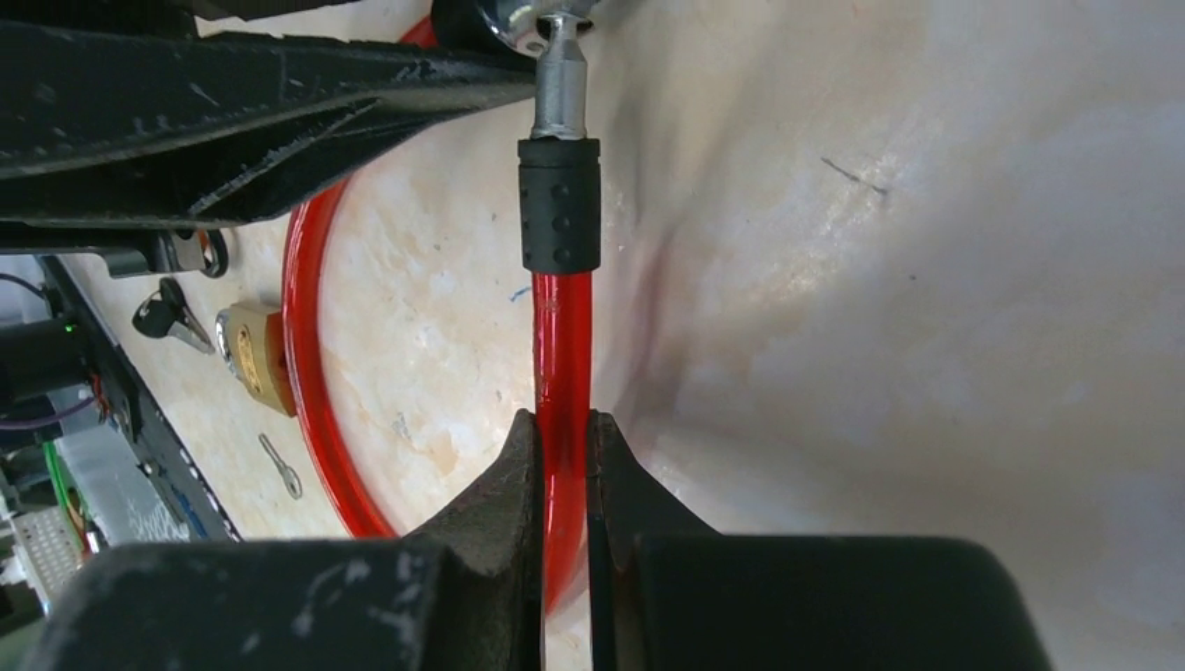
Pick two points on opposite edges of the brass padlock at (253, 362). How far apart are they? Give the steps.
Real span ≈ 4.5 cm
Edge pixels: (244, 303), (260, 401)
Span in the image = √((260 − 244)² + (401 − 303)²) = 99 px
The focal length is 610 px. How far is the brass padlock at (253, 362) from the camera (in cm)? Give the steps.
Distance = focal length × real span ÷ span in the image = 610 × 4.5 ÷ 99 = 27.7 cm
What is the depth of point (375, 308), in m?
0.217
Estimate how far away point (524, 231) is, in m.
0.120
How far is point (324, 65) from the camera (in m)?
0.101
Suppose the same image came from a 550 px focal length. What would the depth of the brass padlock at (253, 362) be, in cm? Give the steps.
Distance = focal length × real span ÷ span in the image = 550 × 4.5 ÷ 99 = 25.0 cm
